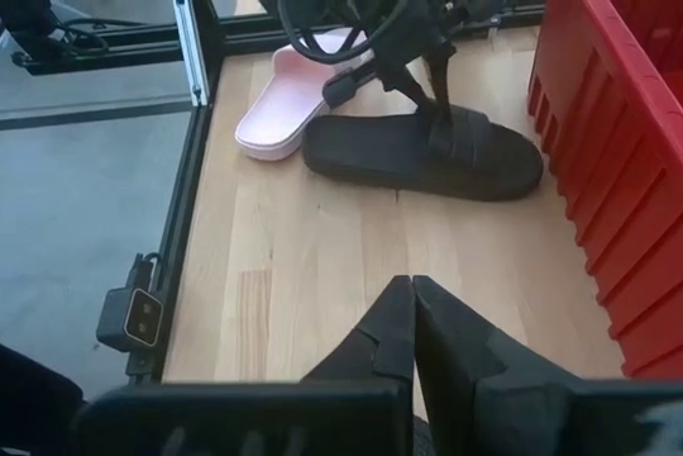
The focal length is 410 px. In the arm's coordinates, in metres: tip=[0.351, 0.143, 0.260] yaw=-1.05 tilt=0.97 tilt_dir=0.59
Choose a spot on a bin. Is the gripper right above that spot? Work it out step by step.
Bin: pixel (657, 84)
Spot straight below the gripper: (424, 441)
Error right in the picture ≈ 0.151 m
Error up in the picture ≈ 0.166 m
Picture right, in the arm's axes = (cos(yaw), sin(yaw)) = (cos(-1.05), sin(-1.05)) = (0.498, -0.867)
Picture up, in the arm's axes = (-sin(yaw), cos(yaw)) = (0.867, 0.498)
Move = error right × picture right + error up × picture up = 0.151 × (0.498, -0.867) + 0.166 × (0.867, 0.498) = (0.219, -0.048) m
Target = tip + move = (0.351, 0.143) + (0.219, -0.048) = (0.570, 0.095) m
Length of the move = √(0.219² + (-0.048)²) = 0.224 m
Lined up (within 0.02 m)? 0.224 ≥ 0.02, so no
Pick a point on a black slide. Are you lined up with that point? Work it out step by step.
Black slide: pixel (469, 160)
Spot straight below the gripper: (424, 441)
Error right in the picture ≈ 0.060 m
Error up in the picture ≈ 0.250 m
Picture right, in the arm's axes = (cos(yaw), sin(yaw)) = (cos(-1.05), sin(-1.05)) = (0.498, -0.867)
Picture up, in the arm's axes = (-sin(yaw), cos(yaw)) = (0.867, 0.498)
Move = error right × picture right + error up × picture up = 0.060 × (0.498, -0.867) + 0.250 × (0.867, 0.498) = (0.247, 0.072) m
Target = tip + move = (0.351, 0.143) + (0.247, 0.072) = (0.598, 0.215) m
Length of the move = √(0.247² + 0.072²) = 0.257 m
Lined up (within 0.02 m)? 0.257 ≥ 0.02, so no
